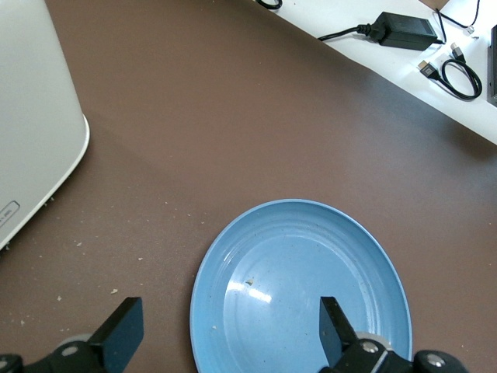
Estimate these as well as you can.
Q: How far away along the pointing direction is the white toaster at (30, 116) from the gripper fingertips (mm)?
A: 12 mm.
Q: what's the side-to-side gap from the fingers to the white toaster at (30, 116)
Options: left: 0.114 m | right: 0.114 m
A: left: 0.114 m
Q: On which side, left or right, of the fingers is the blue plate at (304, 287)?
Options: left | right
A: right
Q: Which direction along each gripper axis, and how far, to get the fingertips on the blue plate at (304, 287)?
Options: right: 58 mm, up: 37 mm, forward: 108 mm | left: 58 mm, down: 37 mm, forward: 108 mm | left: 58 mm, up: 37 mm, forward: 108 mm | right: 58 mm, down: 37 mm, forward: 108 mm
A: right: 58 mm, down: 37 mm, forward: 108 mm
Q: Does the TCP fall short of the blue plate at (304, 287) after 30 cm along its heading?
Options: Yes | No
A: No
